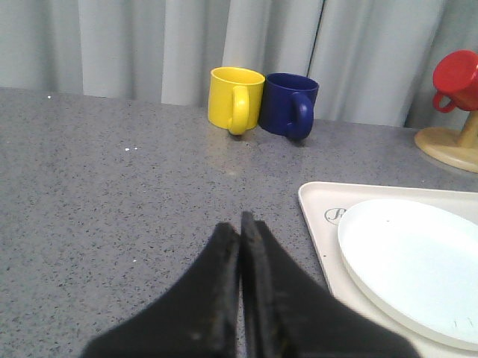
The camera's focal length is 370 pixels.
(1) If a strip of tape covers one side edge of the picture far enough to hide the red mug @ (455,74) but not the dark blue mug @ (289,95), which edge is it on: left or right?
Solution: Right
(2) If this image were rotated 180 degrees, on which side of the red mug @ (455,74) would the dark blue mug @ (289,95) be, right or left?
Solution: Right
